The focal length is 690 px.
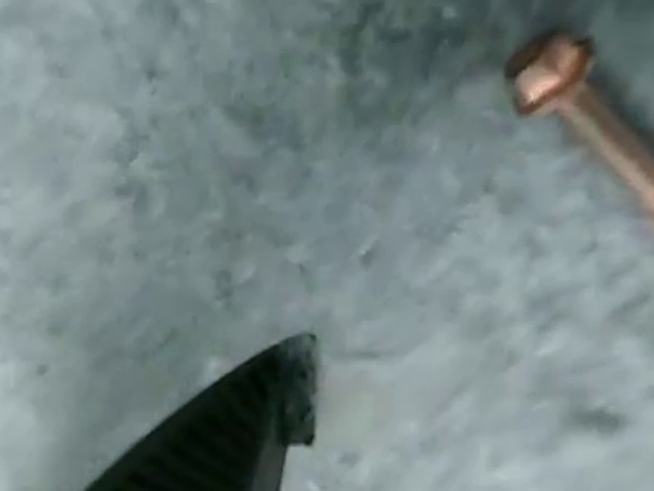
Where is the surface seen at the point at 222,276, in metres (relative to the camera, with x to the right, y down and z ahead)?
(-0.025, 0.007, 0.170)

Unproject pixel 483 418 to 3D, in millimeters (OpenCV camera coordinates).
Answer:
(42, 47, 186)

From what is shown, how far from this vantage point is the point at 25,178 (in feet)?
0.526

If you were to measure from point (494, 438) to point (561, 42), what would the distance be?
106 millimetres

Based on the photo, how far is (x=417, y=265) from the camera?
6.72 inches

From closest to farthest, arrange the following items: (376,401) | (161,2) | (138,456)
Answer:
(138,456) < (161,2) < (376,401)

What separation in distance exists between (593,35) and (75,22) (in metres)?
0.114

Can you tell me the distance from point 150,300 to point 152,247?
0.014 metres

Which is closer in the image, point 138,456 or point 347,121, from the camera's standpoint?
point 138,456

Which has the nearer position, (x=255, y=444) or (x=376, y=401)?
(x=255, y=444)

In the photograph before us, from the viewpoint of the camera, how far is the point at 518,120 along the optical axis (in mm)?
159

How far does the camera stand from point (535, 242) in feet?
0.557

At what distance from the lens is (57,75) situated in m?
0.154

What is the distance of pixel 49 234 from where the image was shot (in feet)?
0.541

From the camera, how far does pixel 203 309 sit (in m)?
0.173

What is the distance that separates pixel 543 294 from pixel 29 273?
0.125 m

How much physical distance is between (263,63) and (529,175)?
0.068 m

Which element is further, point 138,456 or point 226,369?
point 226,369

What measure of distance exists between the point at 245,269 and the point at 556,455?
101 millimetres

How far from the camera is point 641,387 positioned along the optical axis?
7.26 inches

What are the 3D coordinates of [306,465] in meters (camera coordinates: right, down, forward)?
(-0.005, 0.059, 0.188)

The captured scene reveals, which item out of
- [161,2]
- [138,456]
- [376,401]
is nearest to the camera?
[138,456]

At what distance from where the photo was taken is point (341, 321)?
0.175 m
